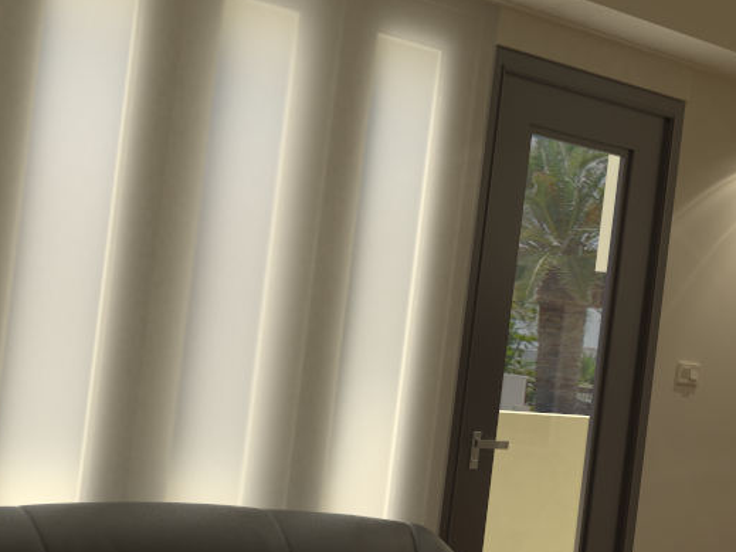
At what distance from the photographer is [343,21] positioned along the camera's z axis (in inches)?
154

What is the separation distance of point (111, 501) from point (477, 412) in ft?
4.65

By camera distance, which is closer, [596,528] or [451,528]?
[451,528]

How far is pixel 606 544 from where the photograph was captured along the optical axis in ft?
15.8

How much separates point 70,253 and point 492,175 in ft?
5.19

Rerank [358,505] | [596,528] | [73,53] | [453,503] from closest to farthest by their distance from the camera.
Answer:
[73,53] < [358,505] < [453,503] < [596,528]

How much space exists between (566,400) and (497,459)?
391 millimetres

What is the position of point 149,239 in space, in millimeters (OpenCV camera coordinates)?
(-618, -104, 3539)

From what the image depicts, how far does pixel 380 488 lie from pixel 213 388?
0.73 meters

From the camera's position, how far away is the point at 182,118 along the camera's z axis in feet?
11.8

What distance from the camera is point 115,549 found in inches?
122

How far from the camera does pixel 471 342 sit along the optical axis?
4.31 m

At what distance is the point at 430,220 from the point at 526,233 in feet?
1.70

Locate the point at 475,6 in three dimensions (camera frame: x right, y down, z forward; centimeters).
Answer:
(36, -90, 424)

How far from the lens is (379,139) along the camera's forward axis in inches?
158

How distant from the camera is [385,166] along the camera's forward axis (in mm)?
4032

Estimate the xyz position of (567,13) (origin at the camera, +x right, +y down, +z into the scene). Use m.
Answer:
(0.68, -0.89, 4.34)

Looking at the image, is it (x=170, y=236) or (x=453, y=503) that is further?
(x=453, y=503)

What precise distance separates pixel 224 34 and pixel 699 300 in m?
2.34

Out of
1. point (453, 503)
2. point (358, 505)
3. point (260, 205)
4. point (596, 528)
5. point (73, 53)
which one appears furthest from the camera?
point (596, 528)

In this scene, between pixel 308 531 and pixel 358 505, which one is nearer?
pixel 308 531

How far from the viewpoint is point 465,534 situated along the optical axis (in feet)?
14.3

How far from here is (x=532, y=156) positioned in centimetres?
452
